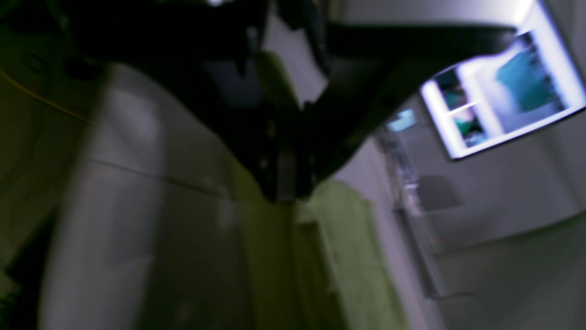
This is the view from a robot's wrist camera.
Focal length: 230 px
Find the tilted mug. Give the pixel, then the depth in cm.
I don't see the tilted mug anywhere in the frame.

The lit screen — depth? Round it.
roughly 69cm

